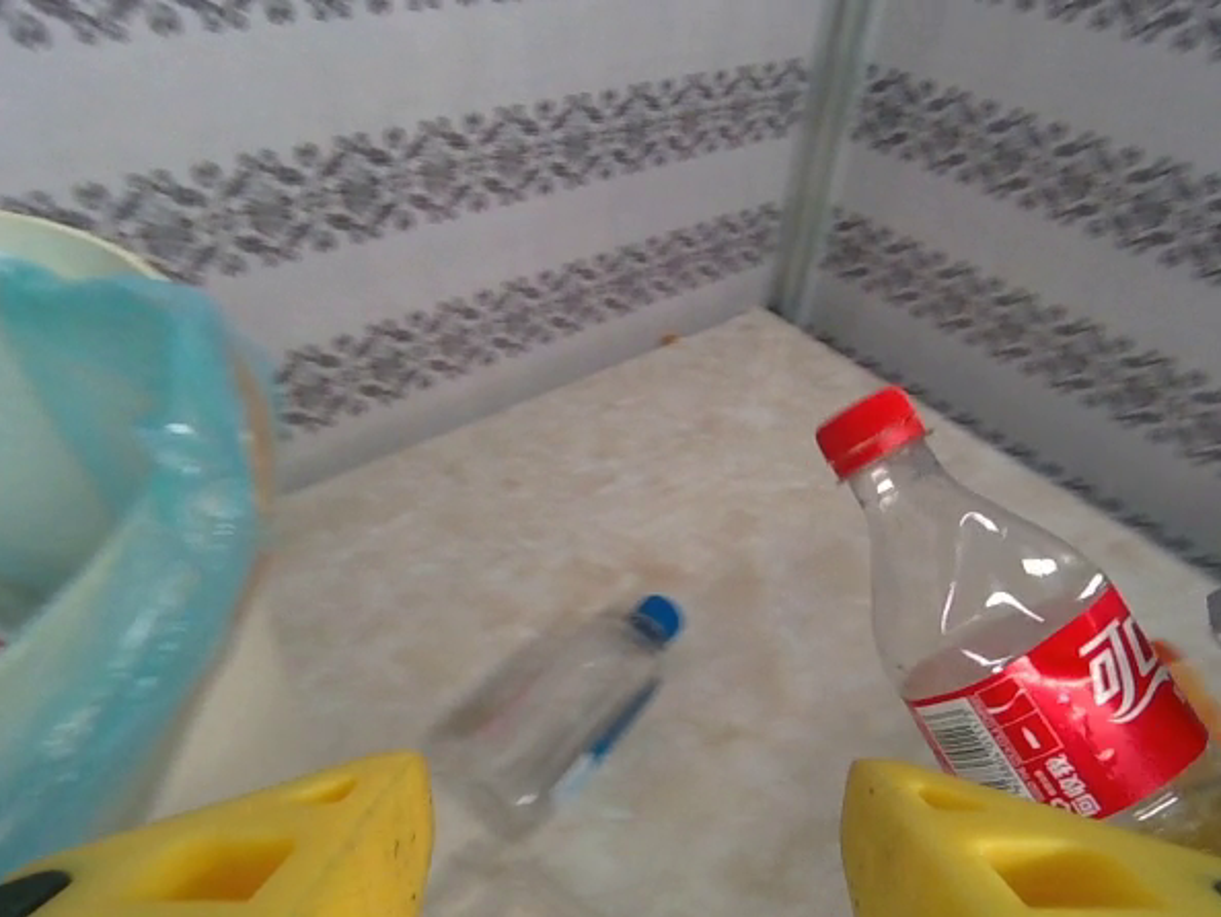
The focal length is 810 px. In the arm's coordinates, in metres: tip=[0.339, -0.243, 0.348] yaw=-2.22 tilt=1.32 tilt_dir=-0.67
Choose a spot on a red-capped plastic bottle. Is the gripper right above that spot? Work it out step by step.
Red-capped plastic bottle: at (1030, 679)
Where the gripper would land: below the image
Gap right in the image ≈ 0.110 m
Gap up in the image ≈ 0.081 m
Image right, in the arm's axes = (cos(yaw), sin(yaw)) = (cos(-2.22), sin(-2.22)) = (-0.605, -0.797)
Image up, in the arm's axes = (-sin(yaw), cos(yaw)) = (0.797, -0.605)
Move = gap right · image right + gap up · image up = 0.110 · (-0.605, -0.797) + 0.081 · (0.797, -0.605) = (-0.002, -0.137) m
New position = tip + move = (0.339, -0.243) + (-0.002, -0.137) = (0.337, -0.380) m
Length of the move = √((-0.002)² + (-0.137)²) = 0.137 m
Lined up (within 0.02 m)? 0.137 ≥ 0.02, so no
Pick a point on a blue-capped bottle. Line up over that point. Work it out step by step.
Blue-capped bottle: at (519, 745)
Where the gripper would land: below the image
Gap right in the image ≈ -0.038 m
Gap up in the image ≈ 0.201 m
Image right, in the arm's axes = (cos(yaw), sin(yaw)) = (cos(-2.22), sin(-2.22)) = (-0.605, -0.797)
Image up, in the arm's axes = (-sin(yaw), cos(yaw)) = (0.797, -0.605)
Move = gap right · image right + gap up · image up = -0.038 · (-0.605, -0.797) + 0.201 · (0.797, -0.605) = (0.183, -0.091) m
New position = tip + move = (0.339, -0.243) + (0.183, -0.091) = (0.522, -0.334) m
Length of the move = √(0.183² + (-0.091)²) = 0.204 m
Lined up before the move (within 0.02 m)? 0.204 ≥ 0.02, so no
